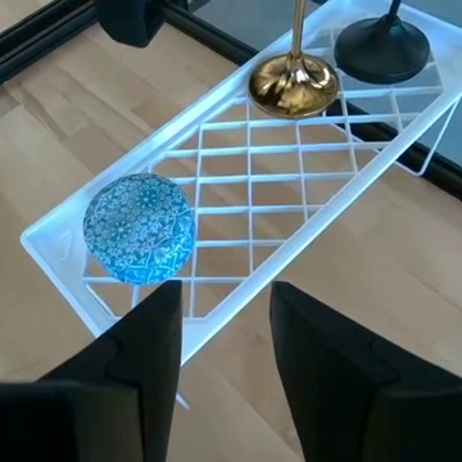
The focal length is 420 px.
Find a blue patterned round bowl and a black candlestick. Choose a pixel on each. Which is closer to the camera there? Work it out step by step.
Blue patterned round bowl: at (137, 222), depth ≈ 23.1 cm
Black candlestick: at (383, 46), depth ≈ 30.5 cm
Comparison: 23.1 < 30.5
Closer to the camera: blue patterned round bowl
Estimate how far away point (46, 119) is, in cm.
54.7
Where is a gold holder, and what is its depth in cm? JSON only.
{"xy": [294, 81], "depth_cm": 30.3}
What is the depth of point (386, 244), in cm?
40.2
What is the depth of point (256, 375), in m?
0.36
